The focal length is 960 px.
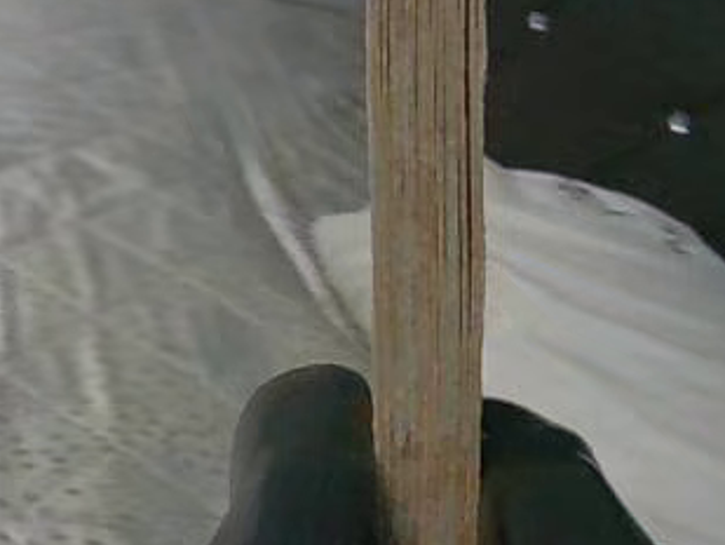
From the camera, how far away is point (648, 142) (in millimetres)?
915

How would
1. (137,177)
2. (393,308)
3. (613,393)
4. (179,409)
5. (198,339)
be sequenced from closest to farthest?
(393,308), (613,393), (179,409), (198,339), (137,177)

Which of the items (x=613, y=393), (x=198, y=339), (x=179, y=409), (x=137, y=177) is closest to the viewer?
(x=613, y=393)

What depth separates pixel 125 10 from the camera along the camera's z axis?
115.0cm

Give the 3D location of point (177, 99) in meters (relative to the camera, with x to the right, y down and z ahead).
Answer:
(-0.193, -0.177, 0.997)

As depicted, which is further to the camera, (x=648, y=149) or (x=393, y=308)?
(x=648, y=149)

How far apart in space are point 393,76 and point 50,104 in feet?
2.898

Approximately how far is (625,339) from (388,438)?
1.704 feet

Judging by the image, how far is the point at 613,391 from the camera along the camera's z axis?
21.09 inches

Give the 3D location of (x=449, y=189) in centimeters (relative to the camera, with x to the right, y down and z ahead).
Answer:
(0.7, -0.7, 7.9)

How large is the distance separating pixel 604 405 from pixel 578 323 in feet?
0.225

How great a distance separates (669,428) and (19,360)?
0.399m

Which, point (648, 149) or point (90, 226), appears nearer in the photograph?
point (90, 226)

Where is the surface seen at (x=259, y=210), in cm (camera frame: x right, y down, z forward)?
(-9.5, -5.5, 87.2)

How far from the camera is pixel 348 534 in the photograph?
0.066 m

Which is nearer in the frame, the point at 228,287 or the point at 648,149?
the point at 228,287

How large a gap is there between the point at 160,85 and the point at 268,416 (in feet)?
3.198

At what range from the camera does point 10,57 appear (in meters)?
0.955

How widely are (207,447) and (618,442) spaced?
10.02 inches

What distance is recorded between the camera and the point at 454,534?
0.237 feet

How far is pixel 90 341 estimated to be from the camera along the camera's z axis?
0.639m

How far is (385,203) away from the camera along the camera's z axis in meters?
0.081

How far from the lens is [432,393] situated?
75 mm
